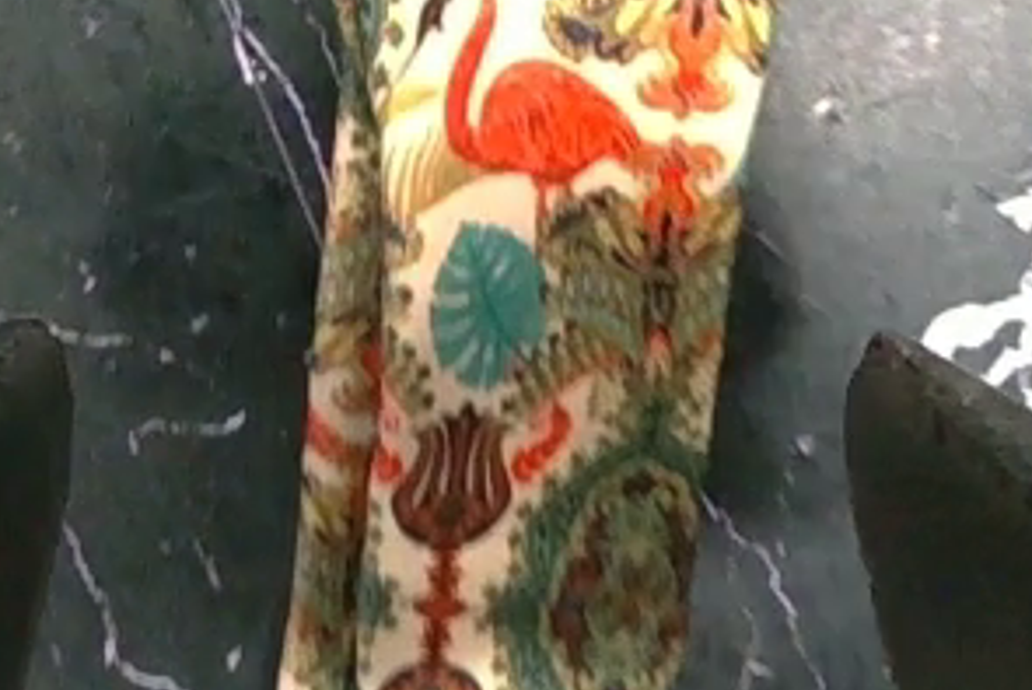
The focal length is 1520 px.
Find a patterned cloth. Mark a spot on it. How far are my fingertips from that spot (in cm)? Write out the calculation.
Where the fingertips would meet: pixel (452, 363), depth ~ 14.9 cm
Patterned cloth: pixel (550, 82), depth ~ 13.8 cm
Ahead = object depth - fingertip depth = 13.8 - 14.9 = -1.1 cm
Right of the fingertips ~ 0.9 cm
Down from the fingertips ~ -2.7 cm
Total distance = sqrt(ahead**2 + right**2 + down**2) = sqrt((-1.1)**2 + 0.9**2 + (-2.7)**2) = 3.1 cm
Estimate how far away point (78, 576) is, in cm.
17.1
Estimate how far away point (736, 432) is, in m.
0.169
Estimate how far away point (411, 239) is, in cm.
14.1
